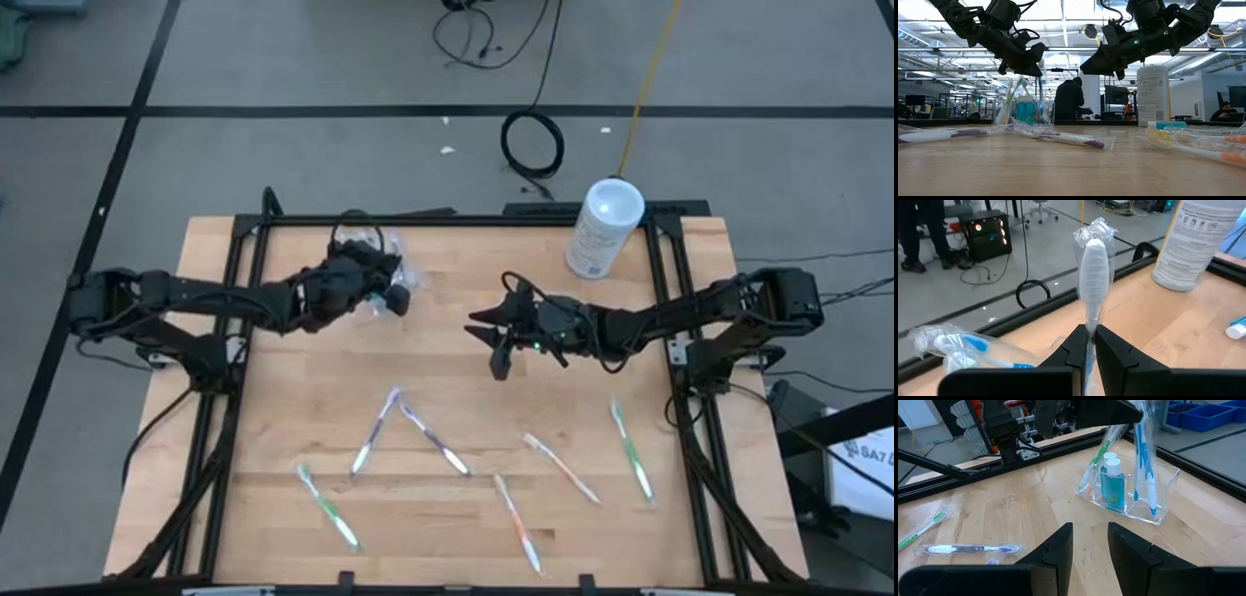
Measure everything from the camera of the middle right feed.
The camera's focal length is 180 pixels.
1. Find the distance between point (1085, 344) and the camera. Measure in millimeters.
Point (1085, 344) sits about 78mm away.
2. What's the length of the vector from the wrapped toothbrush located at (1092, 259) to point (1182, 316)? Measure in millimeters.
They're about 341mm apart.
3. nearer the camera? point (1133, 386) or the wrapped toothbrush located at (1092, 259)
Point (1133, 386), I think.
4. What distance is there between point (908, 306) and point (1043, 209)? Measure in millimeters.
Close to 2774mm.
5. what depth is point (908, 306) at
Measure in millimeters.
Around 1495mm.
